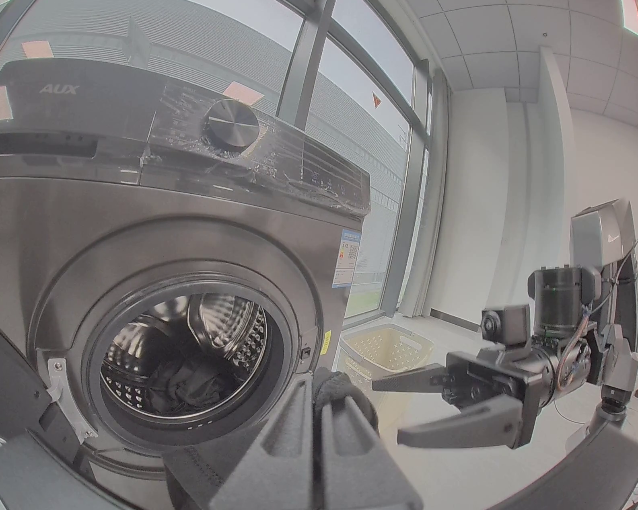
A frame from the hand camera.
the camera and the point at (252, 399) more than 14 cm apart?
Yes
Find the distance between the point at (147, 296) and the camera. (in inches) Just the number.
6.9
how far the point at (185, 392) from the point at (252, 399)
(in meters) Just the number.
0.140
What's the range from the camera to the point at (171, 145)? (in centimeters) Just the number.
15.7
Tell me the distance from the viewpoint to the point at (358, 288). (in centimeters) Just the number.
169.8
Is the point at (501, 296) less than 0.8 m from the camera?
No
